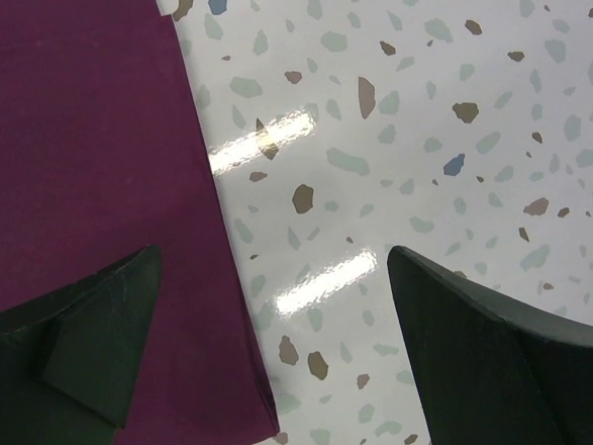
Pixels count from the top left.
In the left-right direction, the cloth @ (x=78, y=166) is displaced from the claw by 5 inches to the left.
Measured along the approach axis, the fingertips are short of the cloth @ (x=78, y=166) by 4 inches.
